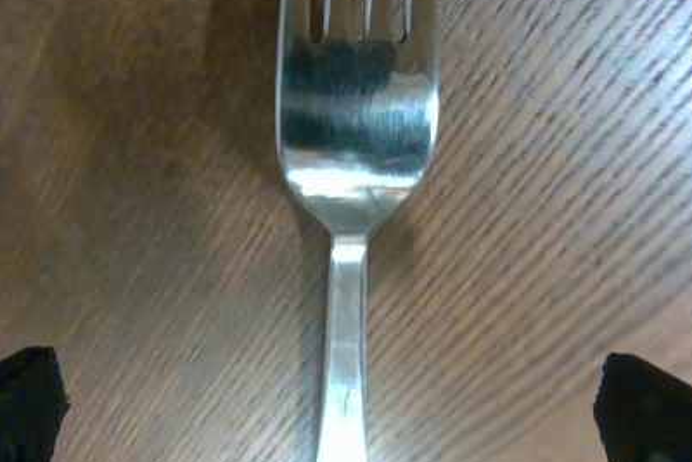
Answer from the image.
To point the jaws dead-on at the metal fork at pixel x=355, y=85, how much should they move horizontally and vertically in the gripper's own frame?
In the gripper's own frame, pointing the fingers straight at the metal fork at pixel x=355, y=85 calls for a shift of 0.5 cm to the right and 4.6 cm up.
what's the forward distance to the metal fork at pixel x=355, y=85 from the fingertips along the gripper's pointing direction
Still 1.7 cm.
